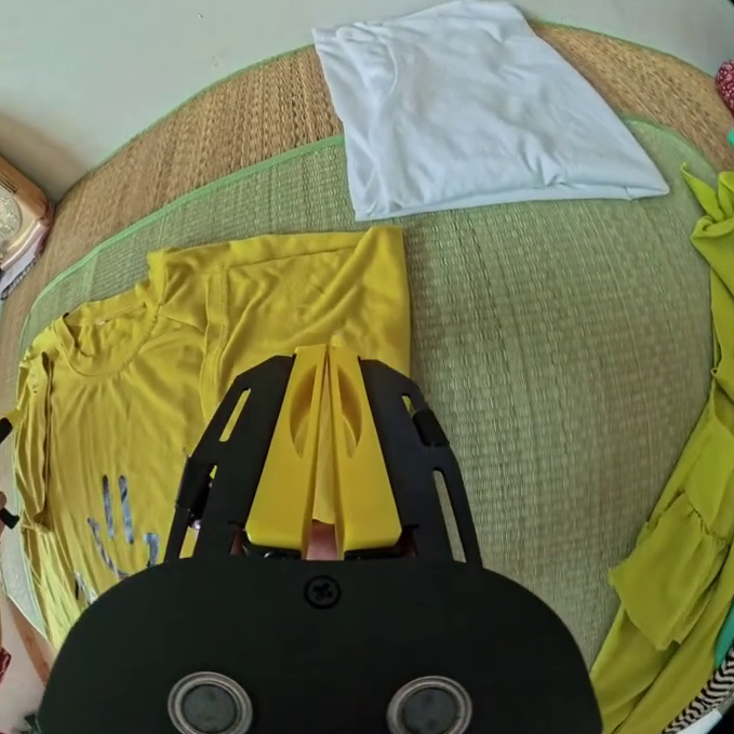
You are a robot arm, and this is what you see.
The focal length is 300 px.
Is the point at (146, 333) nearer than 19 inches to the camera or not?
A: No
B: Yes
B
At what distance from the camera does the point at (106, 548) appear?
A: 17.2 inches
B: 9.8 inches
B
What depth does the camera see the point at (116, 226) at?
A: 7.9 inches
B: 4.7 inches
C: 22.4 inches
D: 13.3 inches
D
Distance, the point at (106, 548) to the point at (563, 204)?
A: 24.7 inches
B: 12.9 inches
A
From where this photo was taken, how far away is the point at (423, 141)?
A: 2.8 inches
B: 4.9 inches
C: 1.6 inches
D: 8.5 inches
D
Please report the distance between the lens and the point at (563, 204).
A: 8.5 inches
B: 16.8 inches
A
